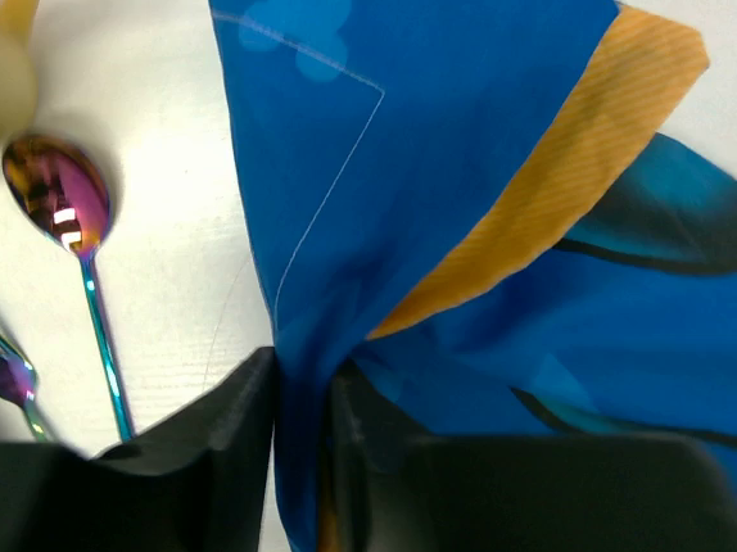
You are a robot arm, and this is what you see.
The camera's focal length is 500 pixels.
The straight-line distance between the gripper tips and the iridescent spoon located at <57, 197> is 5.0 in.
